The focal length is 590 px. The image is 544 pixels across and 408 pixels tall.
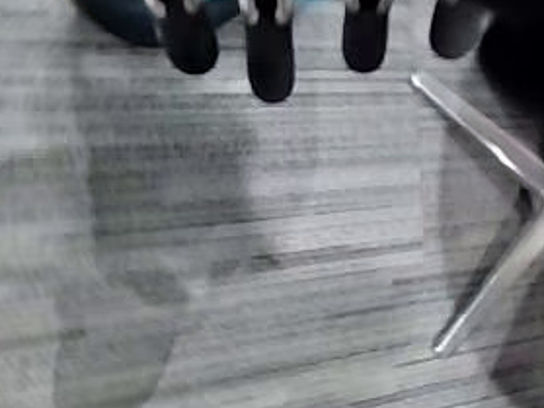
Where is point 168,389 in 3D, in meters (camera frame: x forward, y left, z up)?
(0.596, 0.099, -0.181)

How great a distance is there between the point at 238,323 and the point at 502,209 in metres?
0.36

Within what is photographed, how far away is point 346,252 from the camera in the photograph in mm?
652

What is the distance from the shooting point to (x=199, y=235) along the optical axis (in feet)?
1.97

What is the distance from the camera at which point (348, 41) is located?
181 mm

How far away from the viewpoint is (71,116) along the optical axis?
56.0 cm

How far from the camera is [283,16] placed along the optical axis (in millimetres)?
154

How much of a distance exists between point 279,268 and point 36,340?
23.7cm

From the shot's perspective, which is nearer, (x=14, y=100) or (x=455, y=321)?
(x=14, y=100)

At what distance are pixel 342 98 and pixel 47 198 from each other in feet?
1.03

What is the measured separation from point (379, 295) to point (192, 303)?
21.2cm

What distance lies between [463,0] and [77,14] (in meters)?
0.55

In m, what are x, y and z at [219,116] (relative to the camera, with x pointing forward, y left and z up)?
(0.602, 0.051, 0.090)

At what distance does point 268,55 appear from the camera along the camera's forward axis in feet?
0.54

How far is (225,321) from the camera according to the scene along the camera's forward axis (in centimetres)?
61.2

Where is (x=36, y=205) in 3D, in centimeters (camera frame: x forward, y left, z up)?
(55.5, 20.9, -0.1)

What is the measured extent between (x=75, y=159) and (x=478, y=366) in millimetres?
519

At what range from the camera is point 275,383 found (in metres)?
0.63

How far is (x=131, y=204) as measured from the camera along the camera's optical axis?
580mm
